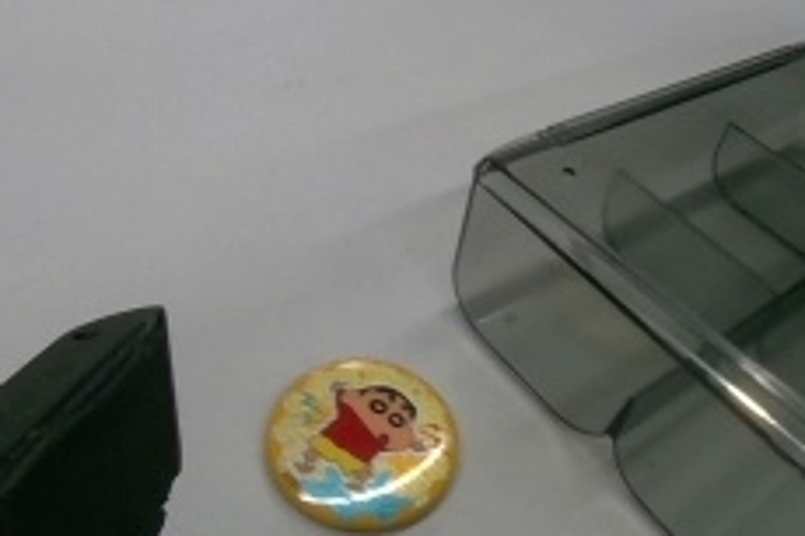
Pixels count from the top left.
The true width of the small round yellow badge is 4.3 cm.
